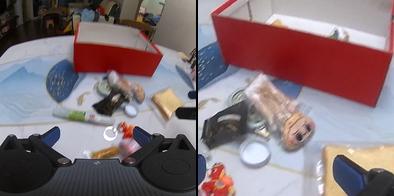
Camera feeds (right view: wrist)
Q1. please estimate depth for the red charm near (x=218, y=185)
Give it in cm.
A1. It's 26.1 centimetres away.

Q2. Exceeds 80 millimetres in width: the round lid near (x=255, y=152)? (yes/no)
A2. no

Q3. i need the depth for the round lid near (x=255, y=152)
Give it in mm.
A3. 302 millimetres, roughly.

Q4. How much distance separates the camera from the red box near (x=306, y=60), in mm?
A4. 324 millimetres from the camera.

